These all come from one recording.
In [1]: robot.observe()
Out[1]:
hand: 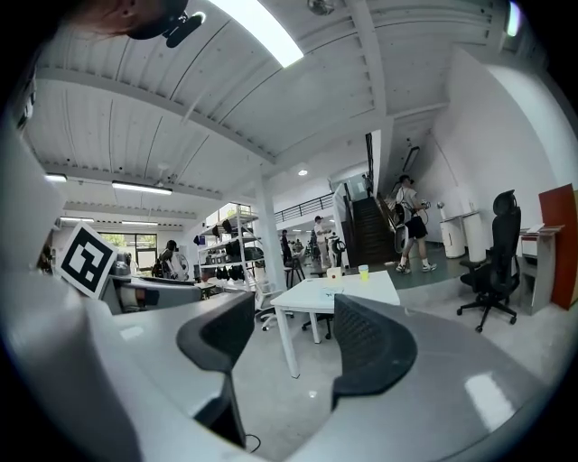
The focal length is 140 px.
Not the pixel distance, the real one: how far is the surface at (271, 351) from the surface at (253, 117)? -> 2.87 m
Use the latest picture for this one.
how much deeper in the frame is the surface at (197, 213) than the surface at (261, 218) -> 1.91 m
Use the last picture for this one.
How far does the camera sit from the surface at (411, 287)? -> 1.40 m
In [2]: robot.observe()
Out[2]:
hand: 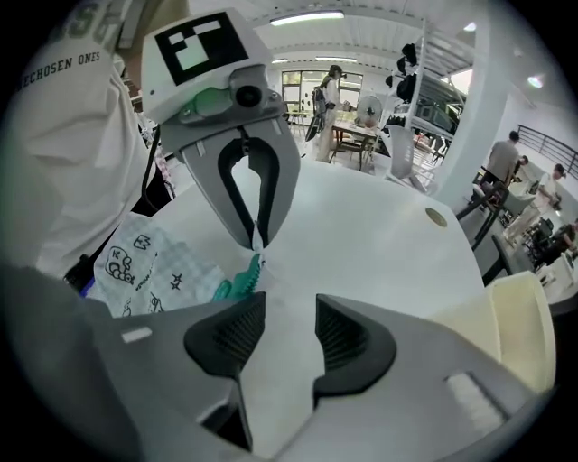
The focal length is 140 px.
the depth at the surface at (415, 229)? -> 0.19 m
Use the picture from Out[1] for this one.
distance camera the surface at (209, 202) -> 3.76 m
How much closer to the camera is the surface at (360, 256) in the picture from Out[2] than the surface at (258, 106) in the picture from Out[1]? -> 1.18 m
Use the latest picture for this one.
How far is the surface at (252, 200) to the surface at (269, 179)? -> 0.12 m
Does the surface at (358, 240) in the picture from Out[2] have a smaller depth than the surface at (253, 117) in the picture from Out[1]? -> Yes
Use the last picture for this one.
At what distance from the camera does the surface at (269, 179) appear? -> 0.13 m
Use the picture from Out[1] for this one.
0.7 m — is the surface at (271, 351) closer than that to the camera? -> No
